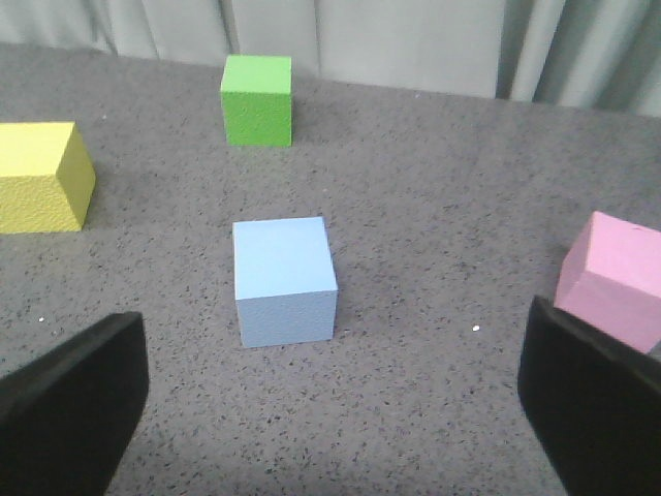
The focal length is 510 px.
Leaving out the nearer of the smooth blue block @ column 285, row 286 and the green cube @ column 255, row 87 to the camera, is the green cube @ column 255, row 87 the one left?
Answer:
yes
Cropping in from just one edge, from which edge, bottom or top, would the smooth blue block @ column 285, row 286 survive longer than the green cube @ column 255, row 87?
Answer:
top
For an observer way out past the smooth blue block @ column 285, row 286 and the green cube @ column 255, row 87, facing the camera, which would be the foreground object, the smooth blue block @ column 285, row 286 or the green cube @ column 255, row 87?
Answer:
the green cube
